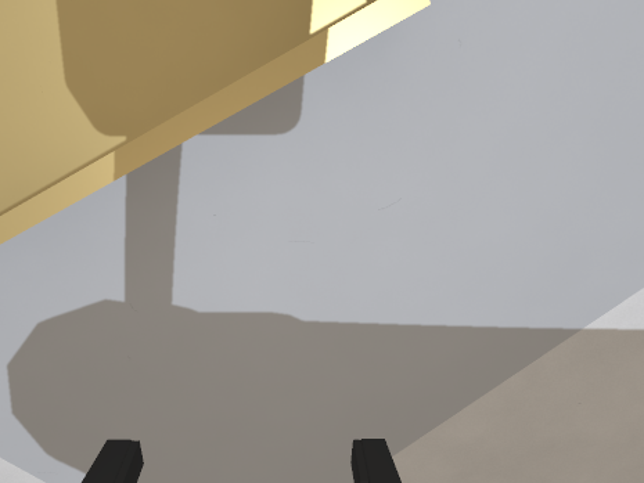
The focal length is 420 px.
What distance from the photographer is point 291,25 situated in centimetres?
11.7

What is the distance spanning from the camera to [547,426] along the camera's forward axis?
0.182 m

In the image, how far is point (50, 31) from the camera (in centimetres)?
11.1

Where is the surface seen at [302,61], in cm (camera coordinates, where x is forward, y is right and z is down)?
(10.1, -0.5, -4.2)

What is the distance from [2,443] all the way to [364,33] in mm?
201

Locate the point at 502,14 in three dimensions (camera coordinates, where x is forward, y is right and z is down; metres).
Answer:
(0.124, 0.049, -0.062)

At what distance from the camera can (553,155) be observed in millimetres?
139

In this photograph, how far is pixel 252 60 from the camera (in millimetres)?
119

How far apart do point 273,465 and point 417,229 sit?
0.119 metres

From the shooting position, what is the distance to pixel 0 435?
16.0 cm

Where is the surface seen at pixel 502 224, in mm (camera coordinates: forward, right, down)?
(146, 60, -5)

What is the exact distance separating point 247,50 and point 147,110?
0.107ft

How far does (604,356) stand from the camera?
17.0 centimetres

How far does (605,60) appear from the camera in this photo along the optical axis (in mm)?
130

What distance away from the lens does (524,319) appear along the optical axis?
16.0 centimetres
